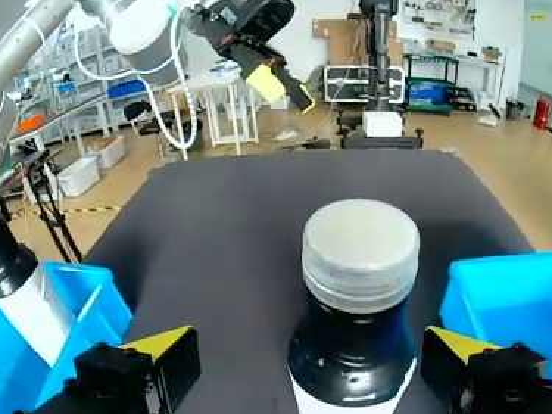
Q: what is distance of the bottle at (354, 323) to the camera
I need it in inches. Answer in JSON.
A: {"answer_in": 3.9}
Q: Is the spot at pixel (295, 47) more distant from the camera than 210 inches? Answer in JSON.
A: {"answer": false}
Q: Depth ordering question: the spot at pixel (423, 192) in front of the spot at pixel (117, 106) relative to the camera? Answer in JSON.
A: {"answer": true}
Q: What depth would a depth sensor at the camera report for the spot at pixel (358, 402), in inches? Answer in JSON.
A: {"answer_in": 4.5}
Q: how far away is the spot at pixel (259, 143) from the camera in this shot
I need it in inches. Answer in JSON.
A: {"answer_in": 115.7}
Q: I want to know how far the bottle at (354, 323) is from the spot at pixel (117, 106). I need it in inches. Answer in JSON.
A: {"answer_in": 190.0}
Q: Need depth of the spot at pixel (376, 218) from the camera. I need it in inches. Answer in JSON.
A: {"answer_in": 4.0}
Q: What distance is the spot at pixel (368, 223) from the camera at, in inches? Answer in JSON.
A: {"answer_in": 4.0}
